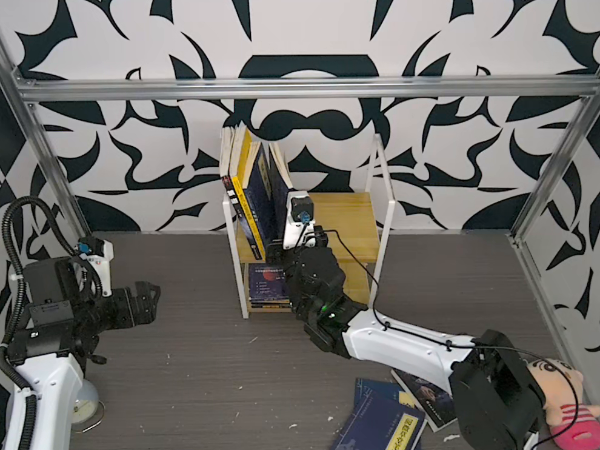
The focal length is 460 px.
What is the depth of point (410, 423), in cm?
86.9
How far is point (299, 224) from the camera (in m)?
0.694
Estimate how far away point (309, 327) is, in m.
0.684
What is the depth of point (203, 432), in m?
0.905
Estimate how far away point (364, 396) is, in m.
0.927
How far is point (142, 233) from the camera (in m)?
1.296
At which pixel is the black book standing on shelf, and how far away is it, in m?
(231, 191), 0.774 m
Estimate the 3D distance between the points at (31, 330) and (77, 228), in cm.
75.3
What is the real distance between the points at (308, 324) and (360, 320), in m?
0.078
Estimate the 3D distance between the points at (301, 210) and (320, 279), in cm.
11.4
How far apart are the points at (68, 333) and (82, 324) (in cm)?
3.9
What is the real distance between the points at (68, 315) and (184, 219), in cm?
68.2
